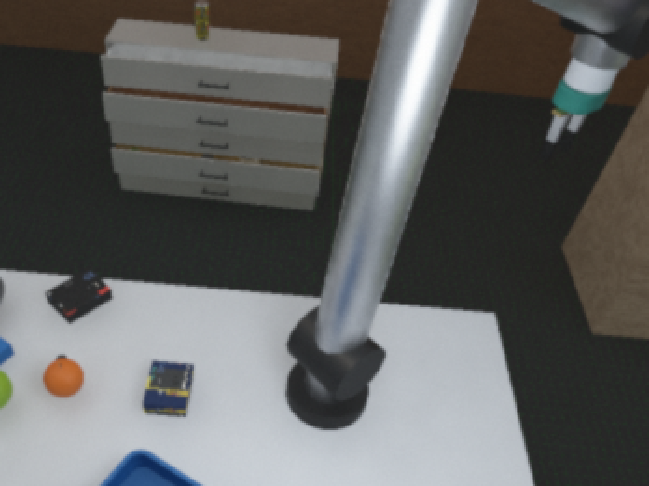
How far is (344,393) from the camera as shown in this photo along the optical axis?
92.3 centimetres

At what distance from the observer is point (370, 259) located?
2.582ft

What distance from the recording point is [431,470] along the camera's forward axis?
958 mm

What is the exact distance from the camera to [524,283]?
2.661 m

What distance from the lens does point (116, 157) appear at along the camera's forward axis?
2.627 meters

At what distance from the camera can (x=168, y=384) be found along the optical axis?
3.202ft

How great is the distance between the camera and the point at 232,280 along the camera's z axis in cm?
248.0
